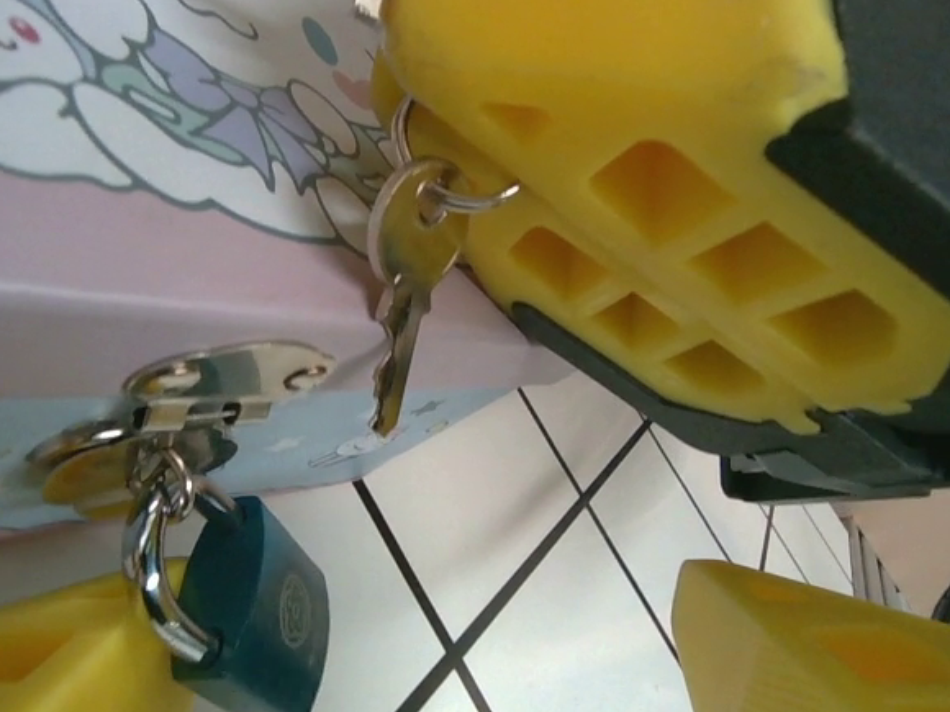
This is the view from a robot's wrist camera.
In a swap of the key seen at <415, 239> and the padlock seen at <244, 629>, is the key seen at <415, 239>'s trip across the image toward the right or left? left
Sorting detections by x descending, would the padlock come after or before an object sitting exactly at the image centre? after
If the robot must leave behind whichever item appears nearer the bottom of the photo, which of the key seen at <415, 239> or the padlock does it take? the key
